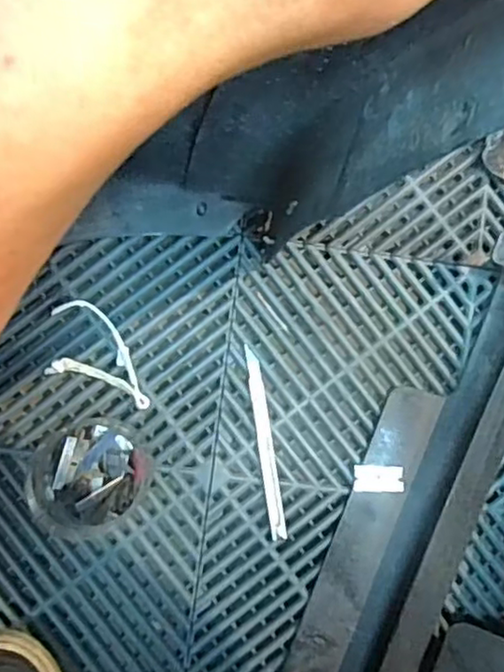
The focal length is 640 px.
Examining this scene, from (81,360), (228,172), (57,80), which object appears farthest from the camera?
(81,360)

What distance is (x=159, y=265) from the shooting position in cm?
53.2

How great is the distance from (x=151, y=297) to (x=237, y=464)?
155 mm

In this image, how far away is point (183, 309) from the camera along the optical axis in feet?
1.747

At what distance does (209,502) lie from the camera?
52.3cm

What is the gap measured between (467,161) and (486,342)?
153 mm

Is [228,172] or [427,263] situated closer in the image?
[228,172]

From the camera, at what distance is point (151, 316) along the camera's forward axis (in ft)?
1.732

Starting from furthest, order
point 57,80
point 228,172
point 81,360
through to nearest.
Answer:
1. point 81,360
2. point 228,172
3. point 57,80

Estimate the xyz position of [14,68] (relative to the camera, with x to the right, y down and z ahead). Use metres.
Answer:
(-0.031, -0.035, 0.084)

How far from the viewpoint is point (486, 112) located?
0.232 metres

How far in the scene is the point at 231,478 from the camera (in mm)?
526

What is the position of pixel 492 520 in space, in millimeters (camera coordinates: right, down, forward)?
(201, 155, 542)

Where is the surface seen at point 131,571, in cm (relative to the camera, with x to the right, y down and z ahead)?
(-9.8, 19.2, 52.2)

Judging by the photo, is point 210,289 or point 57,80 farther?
point 210,289

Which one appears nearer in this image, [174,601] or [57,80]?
[57,80]

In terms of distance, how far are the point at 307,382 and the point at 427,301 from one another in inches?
4.79

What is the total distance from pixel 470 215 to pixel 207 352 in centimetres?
25.0

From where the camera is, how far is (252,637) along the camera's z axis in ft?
1.722

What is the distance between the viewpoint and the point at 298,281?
538 mm

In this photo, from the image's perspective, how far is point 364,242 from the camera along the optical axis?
54.3cm

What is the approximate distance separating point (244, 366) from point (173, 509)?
130 millimetres
